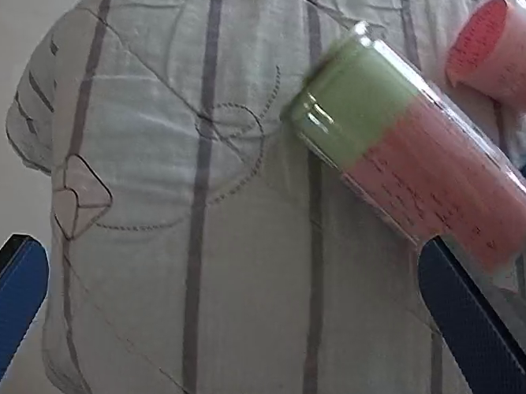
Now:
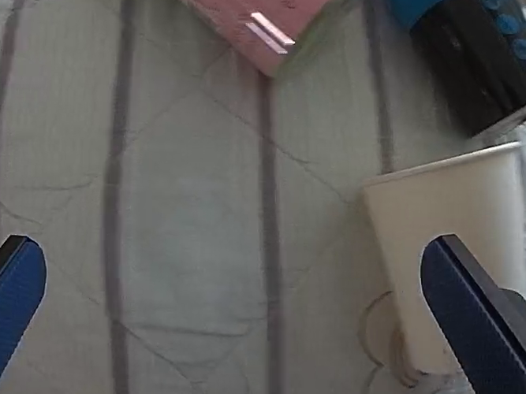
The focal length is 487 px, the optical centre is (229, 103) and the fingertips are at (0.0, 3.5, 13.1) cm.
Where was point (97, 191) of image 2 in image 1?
[297, 388]
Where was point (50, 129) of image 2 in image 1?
[249, 334]
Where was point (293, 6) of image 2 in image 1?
[495, 247]
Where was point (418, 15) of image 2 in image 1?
out of view
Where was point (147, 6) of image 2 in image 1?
[333, 204]
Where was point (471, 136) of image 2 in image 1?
out of view
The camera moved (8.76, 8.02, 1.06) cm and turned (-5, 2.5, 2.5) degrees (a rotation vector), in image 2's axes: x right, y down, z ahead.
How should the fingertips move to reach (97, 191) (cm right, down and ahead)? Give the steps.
Same point in image 1: (297, 388)
Lens distortion: too large to triangulate
Estimated depth ≈ 20.8 cm
Right of the camera ≈ -5.9 cm
Down from the camera ≈ 3.9 cm
From the fingertips = (right, down, depth) − fingertips = (-5.9, 3.9, 20.8) − (0.0, 3.5, 13.1) = (-5.9, 0.4, 7.7) cm
Would closing now pinch that exact spot? no
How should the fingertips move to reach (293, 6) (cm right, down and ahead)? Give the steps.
Same point in image 1: (495, 247)
Lens distortion: too large to triangulate
Estimated depth ≈ 18.7 cm
Right of the camera = (x − centre x) × depth / focal length = (293 − 229) × 18.7 / 487 = 2.5 cm
Down from the camera = (y − centre y) × depth / focal length = (6 − 103) × 18.7 / 487 = -3.7 cm
From the fingertips = (right, down, depth) − fingertips = (2.5, -3.7, 18.7) − (0.0, 3.5, 13.1) = (2.5, -7.2, 5.6) cm
Would closing now pinch that exact spot? no
